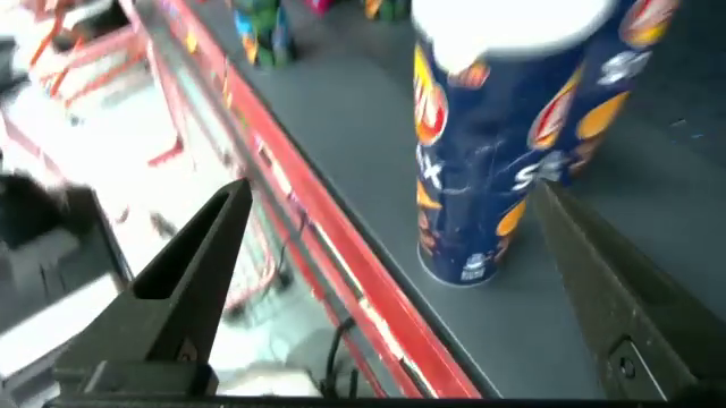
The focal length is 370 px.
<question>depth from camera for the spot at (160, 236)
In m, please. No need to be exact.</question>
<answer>From where the picture was taken, the spot at (160, 236) is about 1.38 m away.</answer>
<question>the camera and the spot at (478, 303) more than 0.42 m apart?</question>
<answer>No.</answer>
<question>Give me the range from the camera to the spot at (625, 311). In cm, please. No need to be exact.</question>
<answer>The spot at (625, 311) appears at a camera distance of 8 cm.</answer>
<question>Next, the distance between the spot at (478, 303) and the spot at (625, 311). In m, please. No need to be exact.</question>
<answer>From the spot at (478, 303) to the spot at (625, 311) it is 0.20 m.</answer>
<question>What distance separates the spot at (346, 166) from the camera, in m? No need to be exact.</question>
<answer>Relative to the camera, the spot at (346, 166) sits at a depth of 0.37 m.</answer>
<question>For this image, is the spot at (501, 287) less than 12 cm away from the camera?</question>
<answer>No.</answer>
